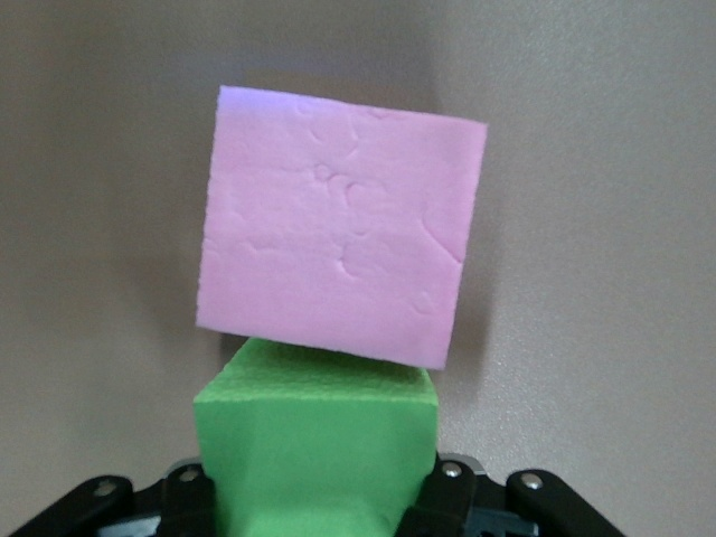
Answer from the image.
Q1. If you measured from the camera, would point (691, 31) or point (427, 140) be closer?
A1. point (427, 140)

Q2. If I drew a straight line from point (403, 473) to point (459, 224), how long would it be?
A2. 0.06 m

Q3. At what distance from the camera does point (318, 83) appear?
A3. 0.16 m

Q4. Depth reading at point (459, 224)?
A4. 0.10 m

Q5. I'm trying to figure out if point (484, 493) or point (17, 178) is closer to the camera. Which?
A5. point (484, 493)

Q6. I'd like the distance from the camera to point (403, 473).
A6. 0.11 m

